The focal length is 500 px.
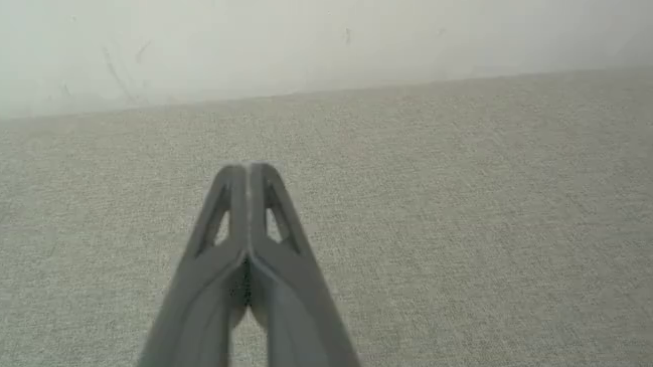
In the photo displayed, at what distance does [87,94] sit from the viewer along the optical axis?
1.715ft

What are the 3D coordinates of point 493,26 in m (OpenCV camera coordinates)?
(0.184, -0.174, 0.559)

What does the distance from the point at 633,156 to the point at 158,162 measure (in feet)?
1.05

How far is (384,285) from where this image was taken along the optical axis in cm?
26.4

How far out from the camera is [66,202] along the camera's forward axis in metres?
0.31

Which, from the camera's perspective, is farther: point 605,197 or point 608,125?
point 608,125

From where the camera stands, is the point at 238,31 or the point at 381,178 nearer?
the point at 381,178

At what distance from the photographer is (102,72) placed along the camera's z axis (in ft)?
1.67

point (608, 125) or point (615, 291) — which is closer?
point (615, 291)

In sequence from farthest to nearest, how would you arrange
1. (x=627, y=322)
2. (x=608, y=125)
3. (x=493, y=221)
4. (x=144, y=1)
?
(x=144, y=1) > (x=608, y=125) > (x=493, y=221) > (x=627, y=322)

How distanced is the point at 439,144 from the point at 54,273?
257mm

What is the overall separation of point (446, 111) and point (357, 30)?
178 mm

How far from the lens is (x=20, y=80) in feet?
1.63

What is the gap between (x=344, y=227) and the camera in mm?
294

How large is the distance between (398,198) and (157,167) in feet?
0.53

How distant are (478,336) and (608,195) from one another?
0.464 ft

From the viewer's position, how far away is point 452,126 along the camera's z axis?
1.256ft

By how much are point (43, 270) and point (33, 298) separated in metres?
0.02

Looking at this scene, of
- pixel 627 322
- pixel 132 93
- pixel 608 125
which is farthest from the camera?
pixel 132 93

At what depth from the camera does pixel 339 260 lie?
0.28 metres

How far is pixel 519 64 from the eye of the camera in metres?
0.60

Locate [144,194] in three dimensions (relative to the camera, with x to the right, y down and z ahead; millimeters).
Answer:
(-116, 8, 312)

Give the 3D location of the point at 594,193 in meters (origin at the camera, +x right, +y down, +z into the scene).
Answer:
(0.160, 0.005, 0.325)
